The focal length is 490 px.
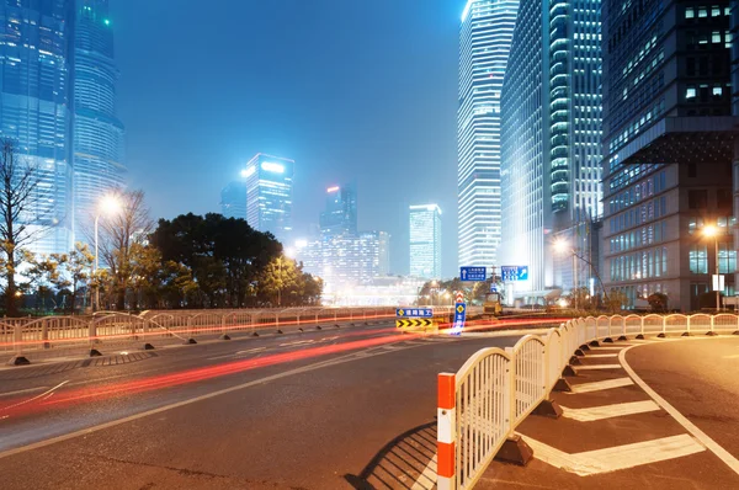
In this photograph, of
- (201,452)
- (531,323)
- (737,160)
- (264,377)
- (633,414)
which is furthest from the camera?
(737,160)

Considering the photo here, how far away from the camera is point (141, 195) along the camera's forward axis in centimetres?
4238

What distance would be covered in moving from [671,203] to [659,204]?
10.9 ft

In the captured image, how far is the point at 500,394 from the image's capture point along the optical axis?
5648 mm

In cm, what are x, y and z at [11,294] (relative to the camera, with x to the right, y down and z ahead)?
(-2292, 319, 3139)

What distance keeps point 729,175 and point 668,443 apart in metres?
74.6

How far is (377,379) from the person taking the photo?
1193 cm

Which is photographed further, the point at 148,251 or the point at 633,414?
the point at 148,251

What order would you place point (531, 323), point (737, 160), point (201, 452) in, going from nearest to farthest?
point (201, 452) < point (531, 323) < point (737, 160)

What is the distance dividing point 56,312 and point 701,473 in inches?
2061

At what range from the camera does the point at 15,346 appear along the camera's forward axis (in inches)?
681

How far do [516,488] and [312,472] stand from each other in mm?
2204

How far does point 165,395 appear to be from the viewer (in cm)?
991

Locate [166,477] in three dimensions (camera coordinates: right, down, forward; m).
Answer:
(-2.22, 2.54, 5.36)

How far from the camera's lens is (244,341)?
23812mm

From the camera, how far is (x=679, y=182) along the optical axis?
6650 cm

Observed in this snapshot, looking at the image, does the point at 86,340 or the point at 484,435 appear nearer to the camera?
the point at 484,435

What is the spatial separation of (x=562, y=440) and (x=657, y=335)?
2198 cm

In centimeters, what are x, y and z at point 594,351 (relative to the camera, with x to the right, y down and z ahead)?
(821, 389, 1789)

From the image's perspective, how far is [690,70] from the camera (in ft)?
221

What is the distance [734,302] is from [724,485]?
5817 cm

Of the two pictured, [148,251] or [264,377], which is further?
[148,251]

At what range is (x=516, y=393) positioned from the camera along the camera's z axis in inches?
253
